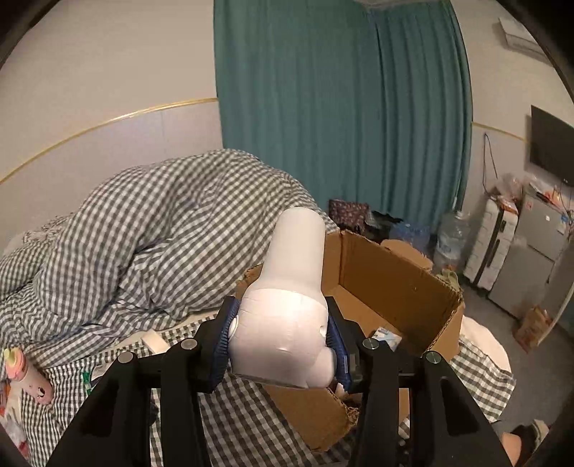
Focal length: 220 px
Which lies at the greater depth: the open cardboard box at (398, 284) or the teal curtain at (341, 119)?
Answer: teal curtain
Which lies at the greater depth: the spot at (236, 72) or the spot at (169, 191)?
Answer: spot at (236, 72)
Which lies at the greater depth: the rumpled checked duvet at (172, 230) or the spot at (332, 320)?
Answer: rumpled checked duvet at (172, 230)
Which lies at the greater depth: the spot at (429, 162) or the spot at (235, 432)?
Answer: spot at (429, 162)
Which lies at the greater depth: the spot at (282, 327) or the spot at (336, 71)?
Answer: spot at (336, 71)
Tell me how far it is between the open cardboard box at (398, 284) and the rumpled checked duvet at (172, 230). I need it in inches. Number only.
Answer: 18.0
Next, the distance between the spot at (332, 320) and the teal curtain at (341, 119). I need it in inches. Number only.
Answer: 74.6
